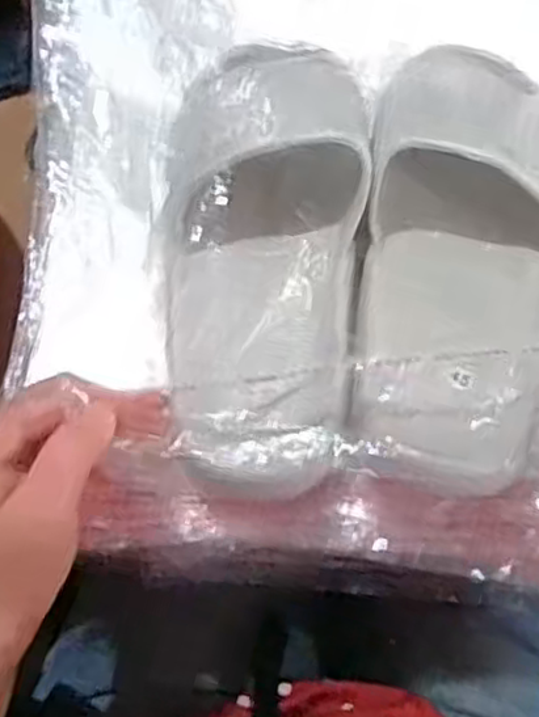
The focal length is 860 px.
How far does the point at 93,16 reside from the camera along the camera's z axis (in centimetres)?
54.2

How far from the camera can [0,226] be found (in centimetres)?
58.7

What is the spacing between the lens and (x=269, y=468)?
396mm

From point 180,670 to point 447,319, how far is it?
0.924 feet

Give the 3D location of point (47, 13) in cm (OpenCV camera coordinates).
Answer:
(-13.8, -21.6, 54.2)

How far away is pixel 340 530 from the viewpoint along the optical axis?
0.434 meters

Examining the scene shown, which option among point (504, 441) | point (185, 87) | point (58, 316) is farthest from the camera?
point (185, 87)

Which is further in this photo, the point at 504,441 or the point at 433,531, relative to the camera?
the point at 433,531

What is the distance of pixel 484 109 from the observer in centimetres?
50.8

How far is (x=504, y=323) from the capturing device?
0.436 m

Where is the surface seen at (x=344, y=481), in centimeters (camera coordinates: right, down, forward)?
(3.8, 6.2, 42.9)

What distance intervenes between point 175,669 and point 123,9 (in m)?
0.419

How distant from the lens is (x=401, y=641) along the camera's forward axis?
54.4 centimetres

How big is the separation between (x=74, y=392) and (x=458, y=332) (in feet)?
0.632

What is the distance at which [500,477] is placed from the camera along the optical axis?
388 millimetres

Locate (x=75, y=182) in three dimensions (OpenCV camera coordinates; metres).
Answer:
(-0.113, -0.103, 0.506)

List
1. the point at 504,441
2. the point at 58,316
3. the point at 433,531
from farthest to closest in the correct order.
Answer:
1. the point at 58,316
2. the point at 433,531
3. the point at 504,441

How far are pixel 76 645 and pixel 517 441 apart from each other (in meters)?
0.331

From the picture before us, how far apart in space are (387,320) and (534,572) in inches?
5.92

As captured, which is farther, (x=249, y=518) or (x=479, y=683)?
(x=479, y=683)

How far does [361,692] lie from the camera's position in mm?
516

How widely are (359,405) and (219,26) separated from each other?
28.8cm
